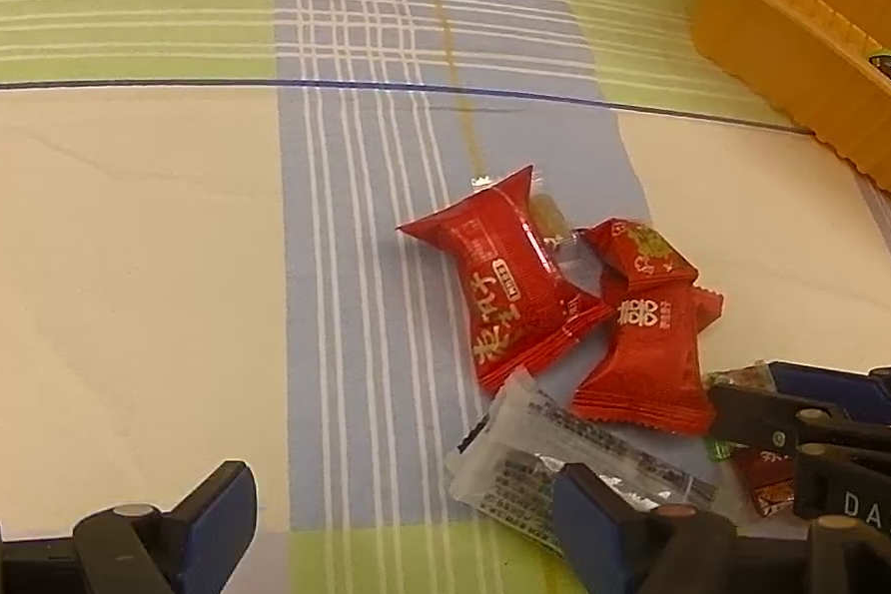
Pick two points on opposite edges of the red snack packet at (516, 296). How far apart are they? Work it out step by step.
Actual span ~ 6.0 cm
Opposite edges: (465, 198), (551, 361)
Apparent span = sqrt((551 - 465)**2 + (361 - 198)**2) = 184 px
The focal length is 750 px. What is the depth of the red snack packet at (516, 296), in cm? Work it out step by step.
Depth = focal length * actual span / apparent span = 750 * 6.0 / 184 = 24.5 cm
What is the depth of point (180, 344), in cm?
22.6
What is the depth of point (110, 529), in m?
0.09
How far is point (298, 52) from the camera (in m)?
0.30
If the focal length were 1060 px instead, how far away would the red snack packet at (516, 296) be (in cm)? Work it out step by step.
Depth = focal length * actual span / apparent span = 1060 * 6.0 / 184 = 34.6 cm
